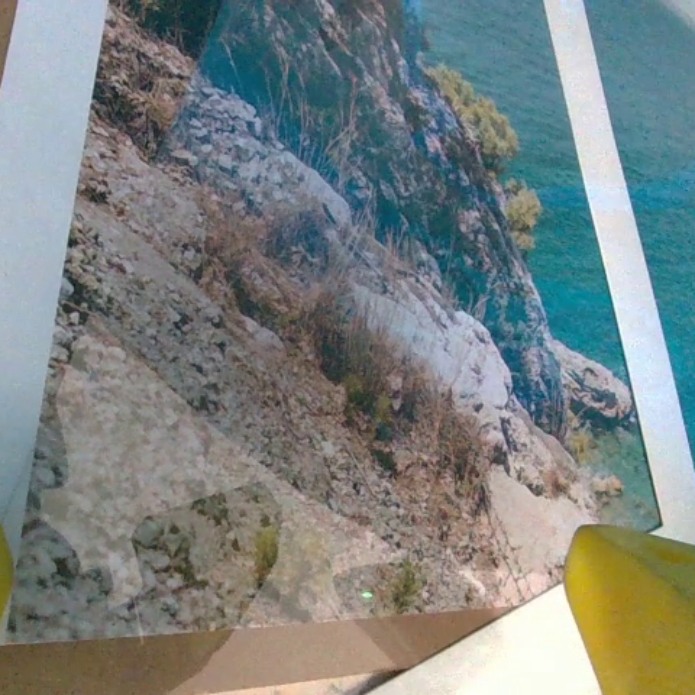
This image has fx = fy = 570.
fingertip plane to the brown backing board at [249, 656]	6 mm
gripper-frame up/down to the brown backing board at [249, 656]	Down 36 mm
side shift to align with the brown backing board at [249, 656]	Left 7 mm
